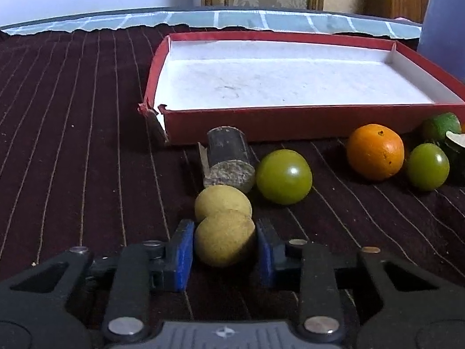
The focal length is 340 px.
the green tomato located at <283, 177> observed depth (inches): 7.5
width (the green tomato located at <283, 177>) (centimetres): 3.3
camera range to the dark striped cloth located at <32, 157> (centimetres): 23.6
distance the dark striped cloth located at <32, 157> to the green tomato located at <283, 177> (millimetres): 192
